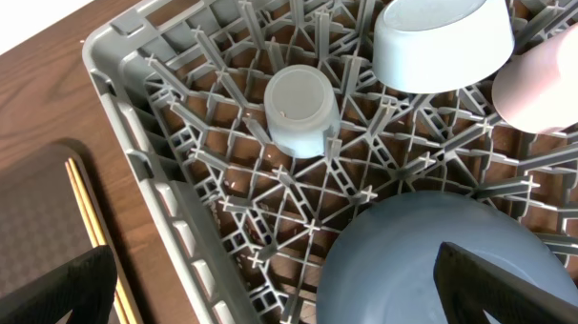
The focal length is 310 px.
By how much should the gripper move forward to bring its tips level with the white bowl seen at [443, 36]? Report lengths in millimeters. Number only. 179
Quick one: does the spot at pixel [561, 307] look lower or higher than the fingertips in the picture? lower
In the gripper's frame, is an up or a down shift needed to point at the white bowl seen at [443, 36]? up
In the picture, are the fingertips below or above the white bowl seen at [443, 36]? below
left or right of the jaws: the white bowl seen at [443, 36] right
